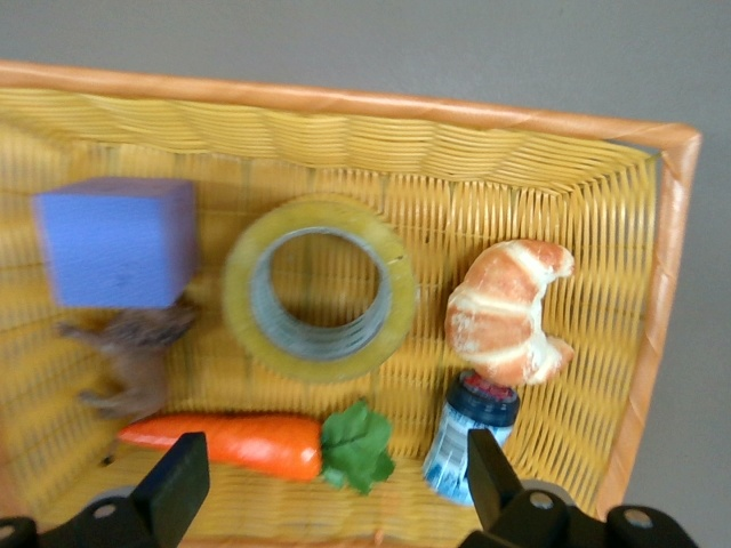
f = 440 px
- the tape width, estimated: 11.0 cm
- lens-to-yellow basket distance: 27.9 cm
